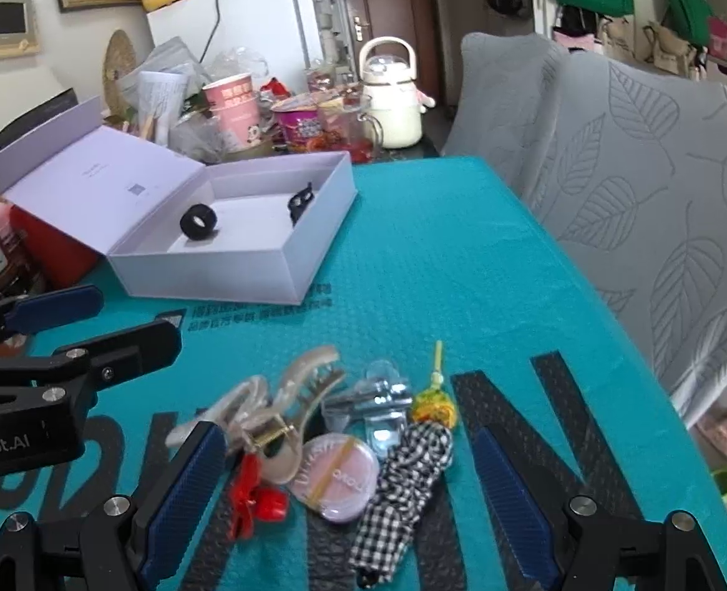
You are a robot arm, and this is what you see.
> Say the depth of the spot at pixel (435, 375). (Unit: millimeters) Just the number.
243
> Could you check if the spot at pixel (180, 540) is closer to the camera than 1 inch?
No.
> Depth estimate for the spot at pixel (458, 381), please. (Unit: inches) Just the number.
9.9
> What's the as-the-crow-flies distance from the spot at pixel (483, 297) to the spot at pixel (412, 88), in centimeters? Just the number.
42.7
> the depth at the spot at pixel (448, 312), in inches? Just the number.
11.9
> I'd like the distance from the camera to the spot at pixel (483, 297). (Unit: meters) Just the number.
0.309
